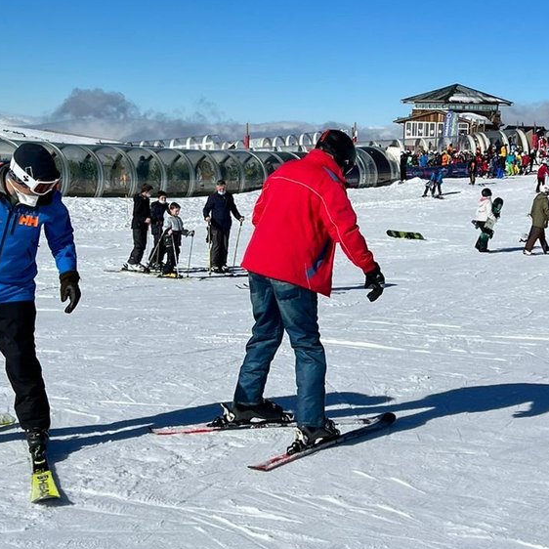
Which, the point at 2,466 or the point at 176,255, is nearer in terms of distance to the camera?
the point at 2,466

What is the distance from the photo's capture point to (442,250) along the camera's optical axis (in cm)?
2031

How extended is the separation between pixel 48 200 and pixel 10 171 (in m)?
0.23

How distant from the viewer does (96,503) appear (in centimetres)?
421

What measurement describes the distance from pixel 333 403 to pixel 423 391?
80 centimetres

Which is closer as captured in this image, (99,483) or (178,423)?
(99,483)

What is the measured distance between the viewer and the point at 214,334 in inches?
355

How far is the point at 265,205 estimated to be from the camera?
4.99 m

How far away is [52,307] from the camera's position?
11.1 meters

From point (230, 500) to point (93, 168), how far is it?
26.9 m

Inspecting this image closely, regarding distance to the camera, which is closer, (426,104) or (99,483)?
(99,483)

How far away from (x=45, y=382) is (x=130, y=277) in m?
8.18

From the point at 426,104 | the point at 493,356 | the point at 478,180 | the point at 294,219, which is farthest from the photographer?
the point at 426,104

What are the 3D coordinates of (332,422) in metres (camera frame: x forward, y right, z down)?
(5.45, 0.33, 0.83)

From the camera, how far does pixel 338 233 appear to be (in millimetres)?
4799

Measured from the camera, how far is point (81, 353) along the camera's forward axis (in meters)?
7.80

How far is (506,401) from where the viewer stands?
254 inches

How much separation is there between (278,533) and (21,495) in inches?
46.5

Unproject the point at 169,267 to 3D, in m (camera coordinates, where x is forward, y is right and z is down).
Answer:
(15.05, -1.66, -0.13)

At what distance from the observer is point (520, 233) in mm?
24438

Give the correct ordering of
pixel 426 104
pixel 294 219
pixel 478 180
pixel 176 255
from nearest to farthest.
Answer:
1. pixel 294 219
2. pixel 176 255
3. pixel 478 180
4. pixel 426 104

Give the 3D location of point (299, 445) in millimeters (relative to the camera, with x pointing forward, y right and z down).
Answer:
(5015, 130, 878)

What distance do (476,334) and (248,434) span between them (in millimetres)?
4594
